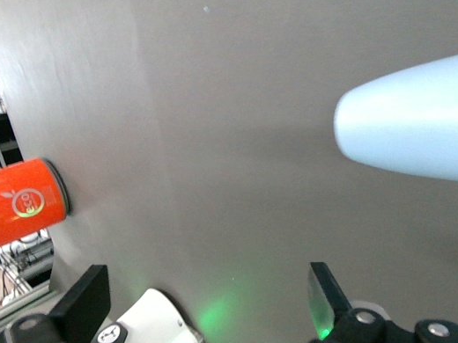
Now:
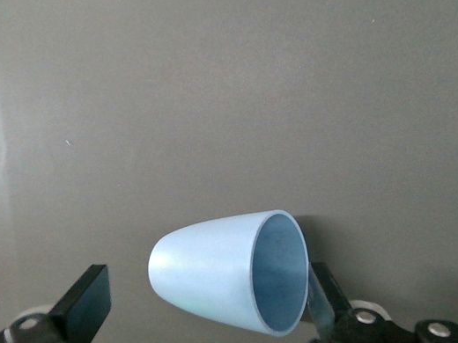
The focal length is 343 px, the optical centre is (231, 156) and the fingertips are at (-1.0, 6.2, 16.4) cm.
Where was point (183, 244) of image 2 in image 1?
[398, 92]
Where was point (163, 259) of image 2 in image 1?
[365, 116]
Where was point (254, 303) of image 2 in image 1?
out of view
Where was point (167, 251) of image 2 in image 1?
[368, 103]
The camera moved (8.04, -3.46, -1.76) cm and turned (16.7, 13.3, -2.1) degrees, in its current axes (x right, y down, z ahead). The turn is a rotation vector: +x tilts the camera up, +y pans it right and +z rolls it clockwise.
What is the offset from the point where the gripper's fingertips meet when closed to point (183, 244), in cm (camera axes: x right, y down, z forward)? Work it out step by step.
Match in image 1: (398, 92)
Lens distortion: small
With the camera's turn undone = (398, 92) rotated by (-16.7, -13.3, 2.1) degrees = (307, 199)
Parallax in x = 307 - 183 = 124 px
Pixels from centre = 307 - 231 = 76 px
Depth = (focal length × move right - pixels from centre × move ahead) / parallax = (343 × 8.04 - 76 × (-1.76)) / 124 = (2757.72 - (-133.76)) / 124 = 2891.48 / 124 = 23.3 cm
Right of the camera = (x - centre x) × depth / focal length = (183 - 231) × 23.3 / 343 = -3.3 cm
Down from the camera = (y - centre y) × depth / focal length = (244 - 156) × 23.3 / 343 = 6.0 cm
From the fingertips = (right, down, depth) - fingertips = (-3.3, 6.0, 23.3) - (-1.0, 6.2, 16.4) = (-2.3, -0.2, 6.9) cm
Between the fingers? no
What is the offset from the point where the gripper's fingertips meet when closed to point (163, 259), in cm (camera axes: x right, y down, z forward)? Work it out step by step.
Match in image 1: (365, 116)
Lens distortion: small
With the camera's turn undone = (365, 116) rotated by (-16.7, -13.3, 2.1) degrees = (279, 220)
Parallax in x = 279 - 163 = 116 px
Pixels from centre = 279 - 231 = 48 px
Depth = (focal length × move right - pixels from centre × move ahead) / parallax = (343 × 8.04 - 48 × (-1.76)) / 116 = (2757.72 - (-84.48)) / 116 = 2842.2 / 116 = 24.5 cm
Right of the camera = (x - centre x) × depth / focal length = (163 - 231) × 24.5 / 343 = -4.9 cm
Down from the camera = (y - centre y) × depth / focal length = (259 - 156) × 24.5 / 343 = 7.4 cm
From the fingertips = (right, down, depth) - fingertips = (-4.9, 7.4, 24.5) - (-1.0, 6.2, 16.4) = (-3.9, 1.2, 8.1) cm
Between the fingers? no
